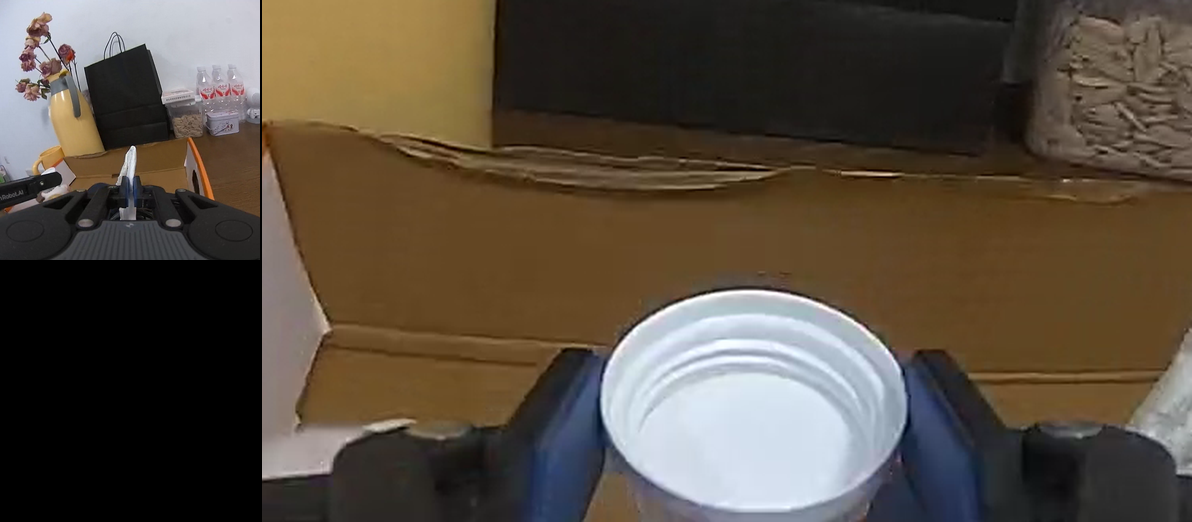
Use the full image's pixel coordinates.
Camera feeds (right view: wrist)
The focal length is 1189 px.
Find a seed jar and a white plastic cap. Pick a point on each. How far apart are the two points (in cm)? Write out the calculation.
Seed jar: pixel (1145, 11), depth ≈ 51.4 cm
White plastic cap: pixel (755, 406), depth ≈ 13.4 cm
Gap across the image ≈ 18.9 cm
Depth gap = 51.4 - 13.4 = 38.0 cm
Straight-line distance = √(gap across the image² + depth gap²) = √(18.9² + 38.0²) = 42.4 cm
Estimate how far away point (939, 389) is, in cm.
12.7
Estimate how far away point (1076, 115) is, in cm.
53.1
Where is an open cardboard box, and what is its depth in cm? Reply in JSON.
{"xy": [768, 250], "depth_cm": 33.6}
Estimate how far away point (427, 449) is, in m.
0.100
